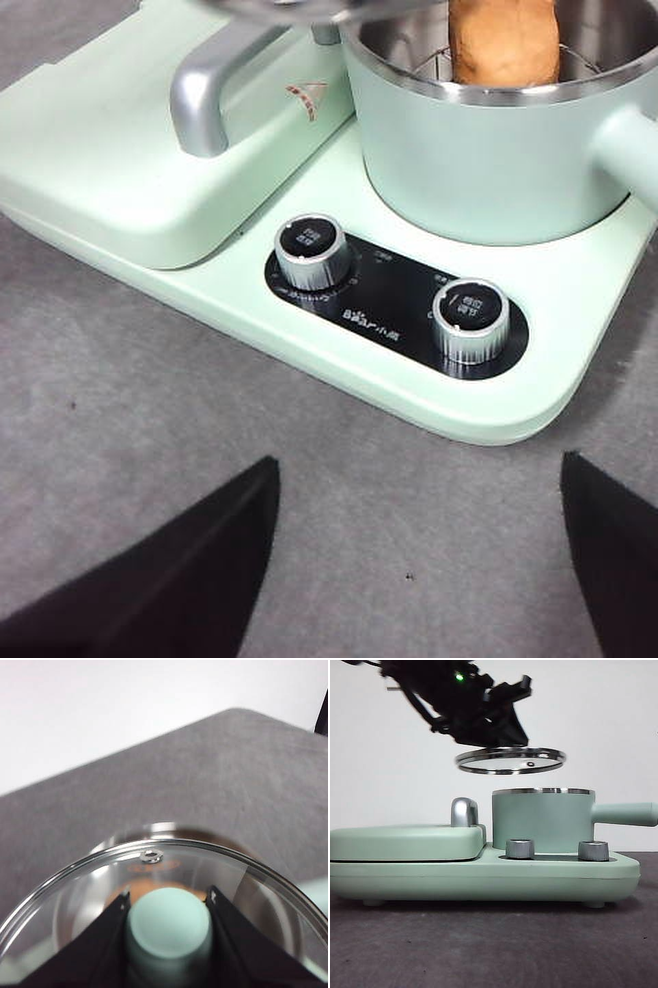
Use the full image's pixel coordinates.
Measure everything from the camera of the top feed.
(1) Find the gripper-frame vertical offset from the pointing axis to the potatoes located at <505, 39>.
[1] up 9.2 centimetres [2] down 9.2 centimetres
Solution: [1]
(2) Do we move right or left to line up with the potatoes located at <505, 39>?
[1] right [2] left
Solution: [1]
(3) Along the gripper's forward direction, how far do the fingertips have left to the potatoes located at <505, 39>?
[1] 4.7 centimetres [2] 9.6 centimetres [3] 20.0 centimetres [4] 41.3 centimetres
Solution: [3]
